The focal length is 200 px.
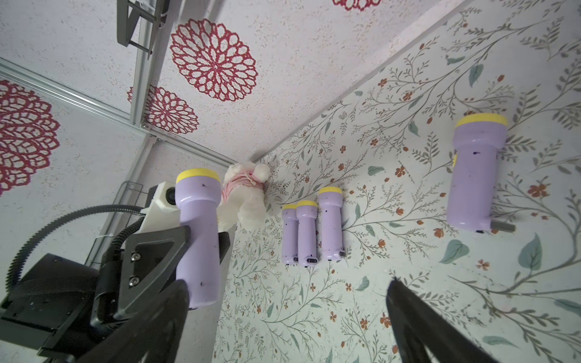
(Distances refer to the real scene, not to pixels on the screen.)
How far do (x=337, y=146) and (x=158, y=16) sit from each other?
0.414 m

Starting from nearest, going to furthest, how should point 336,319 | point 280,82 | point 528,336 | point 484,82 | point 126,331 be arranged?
point 126,331, point 528,336, point 484,82, point 336,319, point 280,82

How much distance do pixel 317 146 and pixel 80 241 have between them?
0.698 m

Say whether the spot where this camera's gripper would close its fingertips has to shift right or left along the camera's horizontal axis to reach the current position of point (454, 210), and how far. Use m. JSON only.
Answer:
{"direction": "right", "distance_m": 0.188}

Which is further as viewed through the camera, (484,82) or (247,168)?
(247,168)

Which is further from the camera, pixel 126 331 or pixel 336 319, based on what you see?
pixel 336 319

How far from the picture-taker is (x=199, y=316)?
684mm

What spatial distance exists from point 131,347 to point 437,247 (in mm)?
309

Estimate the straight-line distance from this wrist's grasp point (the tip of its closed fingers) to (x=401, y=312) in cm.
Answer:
4.8

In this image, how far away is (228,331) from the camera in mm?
589

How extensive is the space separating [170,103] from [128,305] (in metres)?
0.609

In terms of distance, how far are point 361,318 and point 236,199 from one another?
427mm

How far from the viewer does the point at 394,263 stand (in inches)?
11.50

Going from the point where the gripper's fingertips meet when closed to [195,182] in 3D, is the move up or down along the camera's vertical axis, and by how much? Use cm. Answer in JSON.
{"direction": "up", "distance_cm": 4.6}

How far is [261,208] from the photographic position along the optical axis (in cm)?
54.4

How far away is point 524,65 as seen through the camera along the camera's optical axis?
9.70 inches

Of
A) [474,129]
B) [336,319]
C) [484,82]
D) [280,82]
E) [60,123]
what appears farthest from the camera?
[60,123]

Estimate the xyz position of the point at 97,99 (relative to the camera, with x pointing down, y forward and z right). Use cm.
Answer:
(-23.3, 64.3, -60.5)

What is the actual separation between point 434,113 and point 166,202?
39.9 cm

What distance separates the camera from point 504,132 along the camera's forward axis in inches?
8.72

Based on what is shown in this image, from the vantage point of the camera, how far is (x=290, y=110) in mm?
618

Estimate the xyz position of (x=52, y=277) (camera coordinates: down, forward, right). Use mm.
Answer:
(89, 192, -223)

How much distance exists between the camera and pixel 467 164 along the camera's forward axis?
9.07 inches

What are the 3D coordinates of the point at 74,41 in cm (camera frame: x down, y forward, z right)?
(-30.2, 48.1, -50.8)

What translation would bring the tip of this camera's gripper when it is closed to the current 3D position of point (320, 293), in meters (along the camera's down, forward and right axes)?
(0.149, 0.282, 0.060)

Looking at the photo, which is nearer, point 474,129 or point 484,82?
point 474,129

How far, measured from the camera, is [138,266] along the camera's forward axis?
7.24 inches
